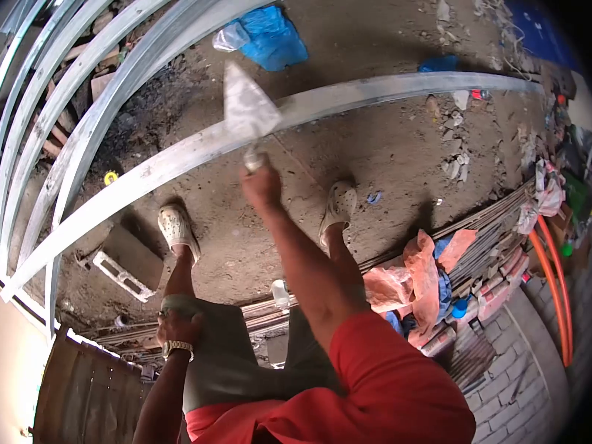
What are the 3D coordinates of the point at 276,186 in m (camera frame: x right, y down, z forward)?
(-0.039, -0.073, 0.460)

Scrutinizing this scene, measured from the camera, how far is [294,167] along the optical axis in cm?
77.8

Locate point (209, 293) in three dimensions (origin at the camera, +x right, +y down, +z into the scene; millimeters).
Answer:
(-411, 345, 1002)

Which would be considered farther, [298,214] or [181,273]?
[298,214]

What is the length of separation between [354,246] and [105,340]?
1917 mm

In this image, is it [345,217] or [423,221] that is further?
[423,221]

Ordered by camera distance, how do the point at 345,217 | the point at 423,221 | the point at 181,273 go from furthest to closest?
the point at 423,221, the point at 345,217, the point at 181,273

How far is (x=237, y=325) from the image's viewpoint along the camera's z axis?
58.3cm

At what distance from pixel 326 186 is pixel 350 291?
1.270ft

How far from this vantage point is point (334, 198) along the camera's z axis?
815 mm

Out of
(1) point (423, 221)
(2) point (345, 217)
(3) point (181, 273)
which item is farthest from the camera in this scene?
(1) point (423, 221)

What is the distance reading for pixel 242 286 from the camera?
1020mm

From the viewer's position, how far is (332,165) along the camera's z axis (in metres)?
0.80

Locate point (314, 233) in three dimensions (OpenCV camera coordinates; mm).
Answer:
(77, 46, 938)

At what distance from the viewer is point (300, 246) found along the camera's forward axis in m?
0.37

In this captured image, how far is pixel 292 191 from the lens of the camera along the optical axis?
0.83m

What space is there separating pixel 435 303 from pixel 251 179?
1.53 meters

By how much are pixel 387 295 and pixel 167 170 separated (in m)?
1.04

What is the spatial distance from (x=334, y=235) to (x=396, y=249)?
49.5cm

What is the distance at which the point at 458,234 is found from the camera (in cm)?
111.9

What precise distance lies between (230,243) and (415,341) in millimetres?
1970

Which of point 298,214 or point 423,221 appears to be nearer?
point 298,214

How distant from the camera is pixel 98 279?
84.1 cm
